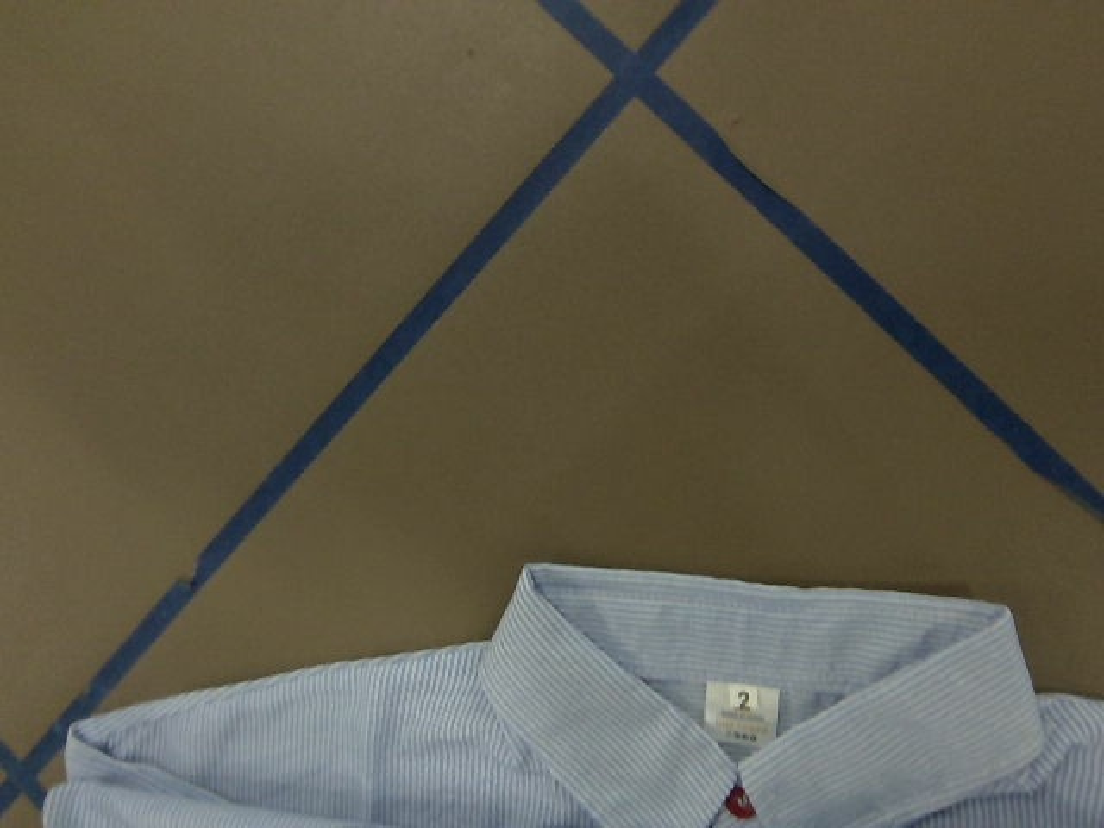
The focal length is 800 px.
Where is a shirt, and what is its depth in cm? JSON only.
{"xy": [564, 723], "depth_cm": 30.1}
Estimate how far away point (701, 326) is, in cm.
28.5
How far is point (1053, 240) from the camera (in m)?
0.262
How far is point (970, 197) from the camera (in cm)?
26.6
